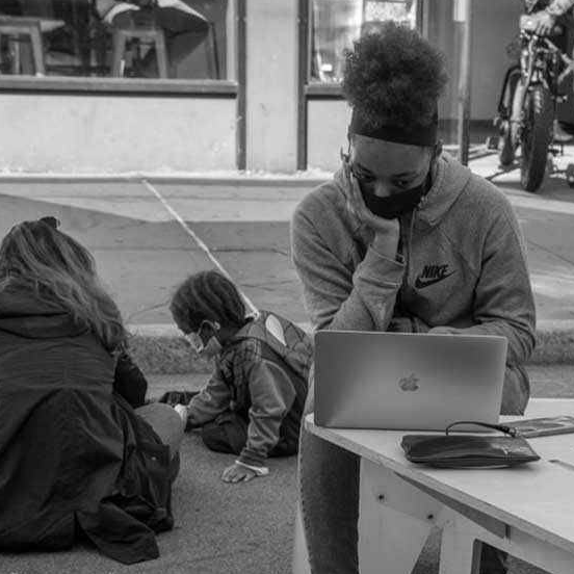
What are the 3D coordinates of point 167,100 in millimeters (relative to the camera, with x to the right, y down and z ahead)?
(-889, -1393, 10225)

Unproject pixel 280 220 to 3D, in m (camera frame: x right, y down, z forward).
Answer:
(-0.04, -0.42, 8.67)

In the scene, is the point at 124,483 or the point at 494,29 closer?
the point at 124,483

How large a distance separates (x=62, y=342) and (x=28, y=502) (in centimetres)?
52

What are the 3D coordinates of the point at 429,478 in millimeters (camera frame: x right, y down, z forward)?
(297, 399, 2832)

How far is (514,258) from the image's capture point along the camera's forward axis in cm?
353

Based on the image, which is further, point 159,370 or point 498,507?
point 159,370

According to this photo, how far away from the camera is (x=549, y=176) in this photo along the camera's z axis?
410 inches

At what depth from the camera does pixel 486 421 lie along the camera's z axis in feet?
10.3

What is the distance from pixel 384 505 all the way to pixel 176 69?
7.32m

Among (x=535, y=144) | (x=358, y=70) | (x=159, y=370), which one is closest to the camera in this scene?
(x=358, y=70)

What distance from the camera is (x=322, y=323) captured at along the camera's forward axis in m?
3.52

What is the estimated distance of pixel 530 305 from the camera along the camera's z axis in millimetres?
3573

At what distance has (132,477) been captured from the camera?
4.22 metres

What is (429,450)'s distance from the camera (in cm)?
291

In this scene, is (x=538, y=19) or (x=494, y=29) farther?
(x=494, y=29)

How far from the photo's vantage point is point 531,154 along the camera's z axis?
31.1 feet

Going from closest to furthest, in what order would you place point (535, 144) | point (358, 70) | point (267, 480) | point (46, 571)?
point (358, 70) < point (46, 571) < point (267, 480) < point (535, 144)

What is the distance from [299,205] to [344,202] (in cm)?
15

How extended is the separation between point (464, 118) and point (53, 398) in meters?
6.25

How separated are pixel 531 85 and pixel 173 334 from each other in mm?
4299

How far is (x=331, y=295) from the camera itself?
11.6 feet

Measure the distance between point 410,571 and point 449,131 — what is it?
25.4 ft
